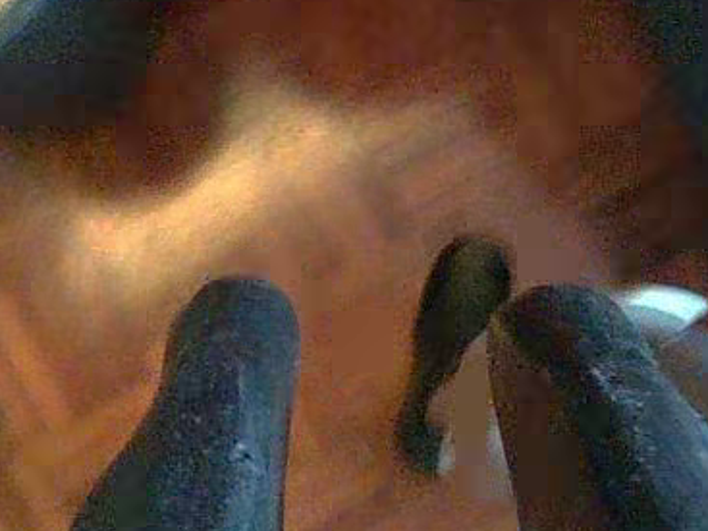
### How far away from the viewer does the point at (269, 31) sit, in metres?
0.65 metres

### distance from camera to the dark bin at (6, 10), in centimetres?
37 centimetres

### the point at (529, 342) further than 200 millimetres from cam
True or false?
False

